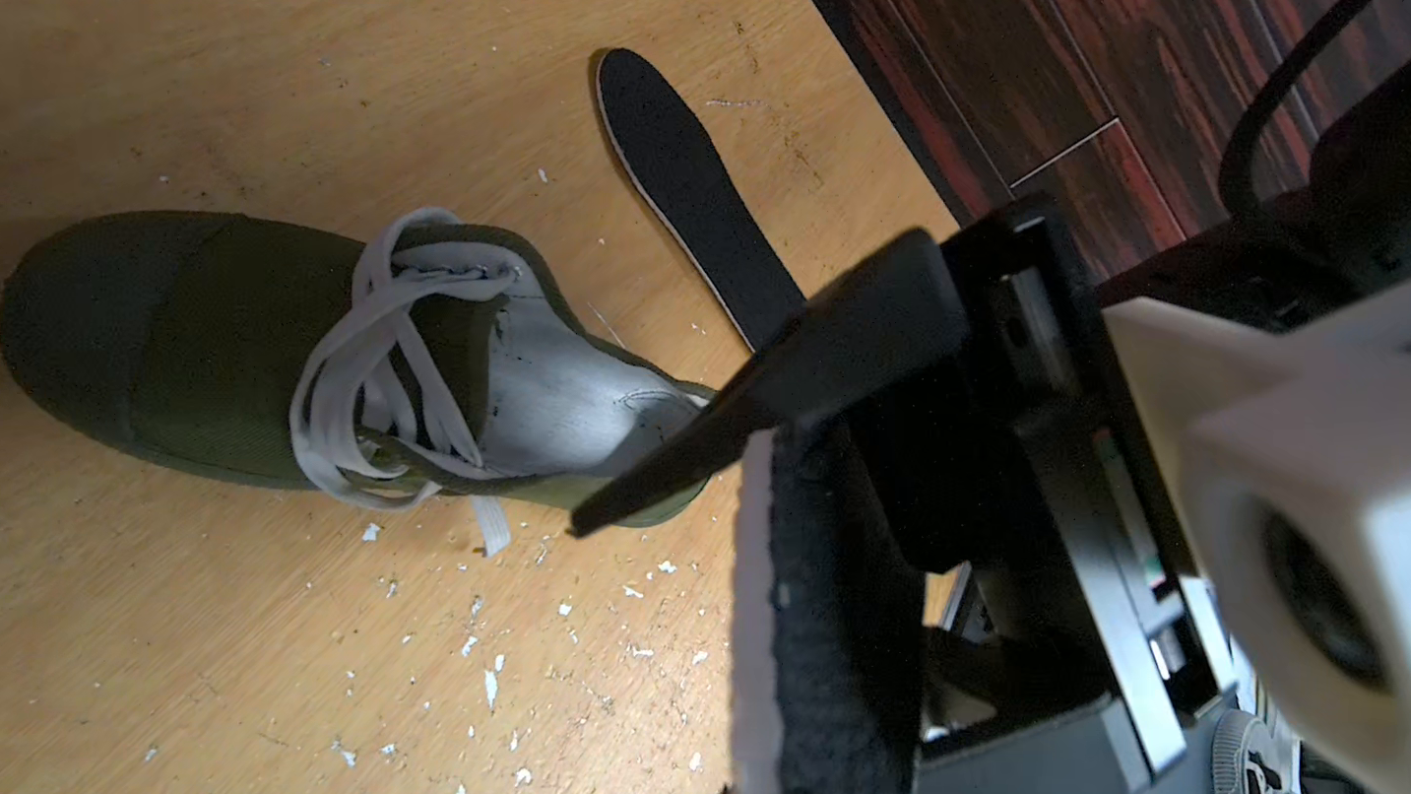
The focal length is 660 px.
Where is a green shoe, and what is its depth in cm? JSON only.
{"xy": [268, 353], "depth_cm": 23.5}
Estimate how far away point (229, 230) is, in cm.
25.0
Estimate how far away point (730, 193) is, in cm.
47.4
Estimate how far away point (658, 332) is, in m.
0.410
